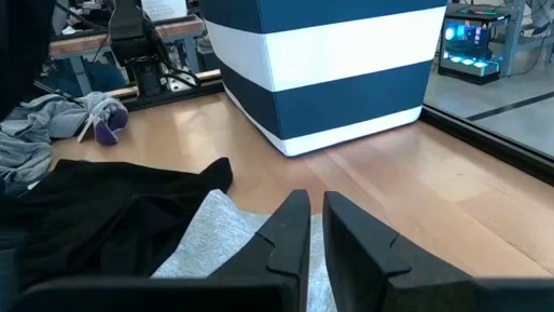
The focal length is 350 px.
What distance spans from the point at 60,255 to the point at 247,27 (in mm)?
287

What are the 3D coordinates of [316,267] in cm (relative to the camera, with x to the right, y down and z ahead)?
(3.1, 8.7, 27.4)

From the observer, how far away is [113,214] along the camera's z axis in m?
0.295

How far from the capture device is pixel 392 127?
51.2cm

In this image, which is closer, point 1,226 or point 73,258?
point 73,258

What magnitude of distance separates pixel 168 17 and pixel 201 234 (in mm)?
2506

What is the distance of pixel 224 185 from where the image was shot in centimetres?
40.6

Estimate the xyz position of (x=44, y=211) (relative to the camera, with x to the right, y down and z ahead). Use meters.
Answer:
(-0.235, 0.055, 0.354)

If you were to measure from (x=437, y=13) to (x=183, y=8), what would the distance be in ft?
7.899

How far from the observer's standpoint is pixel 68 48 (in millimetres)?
1832

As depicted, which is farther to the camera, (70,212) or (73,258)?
(70,212)

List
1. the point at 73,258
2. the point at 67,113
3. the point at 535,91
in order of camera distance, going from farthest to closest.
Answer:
the point at 535,91 > the point at 67,113 > the point at 73,258

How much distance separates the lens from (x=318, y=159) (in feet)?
1.501

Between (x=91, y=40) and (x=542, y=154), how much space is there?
2.043m

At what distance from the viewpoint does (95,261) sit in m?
0.275

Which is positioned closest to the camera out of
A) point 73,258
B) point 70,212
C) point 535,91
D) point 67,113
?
point 73,258

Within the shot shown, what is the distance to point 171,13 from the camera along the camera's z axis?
2.461 m

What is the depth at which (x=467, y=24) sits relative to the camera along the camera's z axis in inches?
127.28

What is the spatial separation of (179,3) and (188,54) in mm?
370

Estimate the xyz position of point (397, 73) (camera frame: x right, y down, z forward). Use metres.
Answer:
(0.161, -0.110, 0.461)

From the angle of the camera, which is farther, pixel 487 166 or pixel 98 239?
pixel 487 166

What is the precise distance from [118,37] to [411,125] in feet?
1.698

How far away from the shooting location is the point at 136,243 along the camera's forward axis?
0.934 feet
